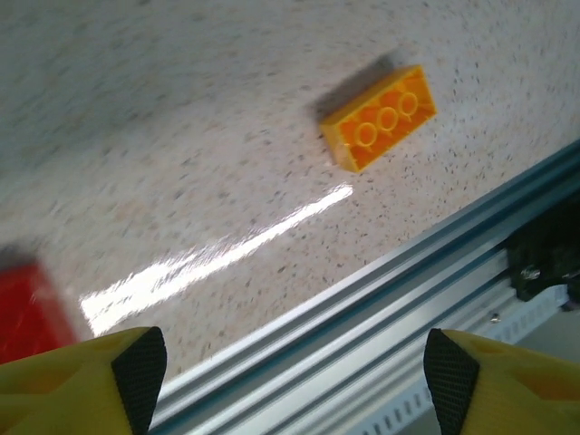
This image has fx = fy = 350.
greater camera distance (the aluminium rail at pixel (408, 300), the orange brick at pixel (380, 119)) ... The aluminium rail
